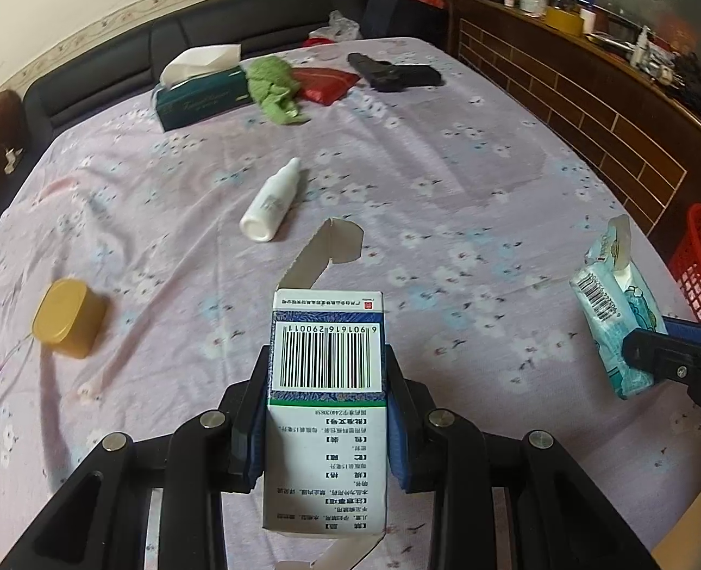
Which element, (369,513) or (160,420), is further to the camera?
(160,420)

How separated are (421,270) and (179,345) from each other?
18.8 cm

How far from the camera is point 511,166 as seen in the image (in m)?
0.31

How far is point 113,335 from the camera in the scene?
0.719 ft

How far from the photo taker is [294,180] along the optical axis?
289 mm

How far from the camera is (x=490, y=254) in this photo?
25.1 cm

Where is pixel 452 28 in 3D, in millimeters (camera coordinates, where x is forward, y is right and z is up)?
(995, 433, 1011)

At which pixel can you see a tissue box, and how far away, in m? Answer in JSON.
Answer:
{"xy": [202, 94], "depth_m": 0.378}

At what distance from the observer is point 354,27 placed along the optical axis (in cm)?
103.0

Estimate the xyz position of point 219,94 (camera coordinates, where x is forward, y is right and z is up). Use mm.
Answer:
(388, -182, 268)

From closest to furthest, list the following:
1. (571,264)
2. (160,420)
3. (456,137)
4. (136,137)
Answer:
(160,420), (571,264), (456,137), (136,137)

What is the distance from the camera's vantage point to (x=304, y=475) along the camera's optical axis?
0.08 m

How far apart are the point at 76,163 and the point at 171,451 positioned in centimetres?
57.6

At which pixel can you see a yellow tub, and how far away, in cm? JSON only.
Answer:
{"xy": [69, 320], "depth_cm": 19.3}

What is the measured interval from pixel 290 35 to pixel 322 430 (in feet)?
4.91

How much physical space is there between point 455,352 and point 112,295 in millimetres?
284

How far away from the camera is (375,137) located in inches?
13.35

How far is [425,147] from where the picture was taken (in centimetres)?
32.7

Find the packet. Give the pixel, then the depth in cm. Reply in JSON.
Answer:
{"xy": [612, 320], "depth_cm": 12.1}

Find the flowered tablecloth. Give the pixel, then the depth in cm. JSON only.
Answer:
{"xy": [438, 168], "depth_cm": 31.0}

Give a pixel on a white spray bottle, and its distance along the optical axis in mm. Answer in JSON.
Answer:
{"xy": [273, 203], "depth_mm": 264}

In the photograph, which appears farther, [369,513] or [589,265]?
[589,265]
